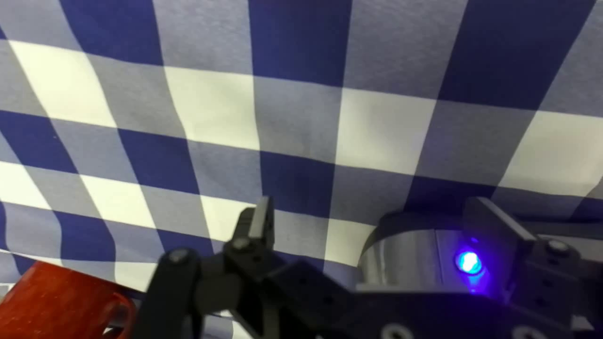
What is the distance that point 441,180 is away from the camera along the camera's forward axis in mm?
192

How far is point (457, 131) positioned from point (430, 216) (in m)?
0.06

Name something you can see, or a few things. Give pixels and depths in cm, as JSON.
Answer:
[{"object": "round blue light", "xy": [469, 262], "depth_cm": 16.9}]

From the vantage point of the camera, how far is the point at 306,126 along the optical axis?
18.4 cm

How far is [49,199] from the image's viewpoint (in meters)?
0.26

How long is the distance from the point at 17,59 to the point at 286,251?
0.20 m

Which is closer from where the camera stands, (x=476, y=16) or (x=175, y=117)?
(x=476, y=16)

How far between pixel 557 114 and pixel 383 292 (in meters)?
0.13

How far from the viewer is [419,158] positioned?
18.6 cm

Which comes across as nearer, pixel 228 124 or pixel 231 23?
pixel 231 23

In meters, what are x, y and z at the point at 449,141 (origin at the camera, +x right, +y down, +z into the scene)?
(0.074, -0.015, 0.176)

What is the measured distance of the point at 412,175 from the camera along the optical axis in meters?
0.19

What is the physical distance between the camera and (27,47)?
0.592 feet

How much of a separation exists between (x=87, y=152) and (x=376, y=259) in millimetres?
195

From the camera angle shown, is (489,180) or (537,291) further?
(489,180)

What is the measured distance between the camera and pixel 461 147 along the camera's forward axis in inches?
6.97

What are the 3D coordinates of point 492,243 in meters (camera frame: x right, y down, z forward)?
(0.074, 0.029, 0.135)

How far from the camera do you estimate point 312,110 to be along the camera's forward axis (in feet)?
0.58
